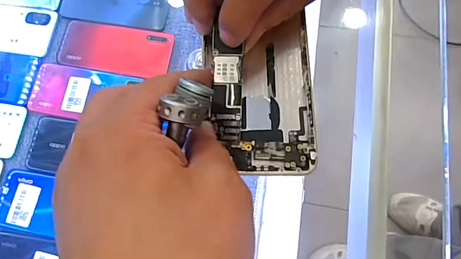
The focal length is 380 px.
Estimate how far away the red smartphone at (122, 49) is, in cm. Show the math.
Edges: (62, 42), (171, 57)
Real size across the view ≈ 16.1 cm
Size in the image = √((171 − 62)² + (57 − 42)²) = 110 px
Depth = focal length × real size / size in the image = 380 × 16.1 / 110 = 55.6 cm
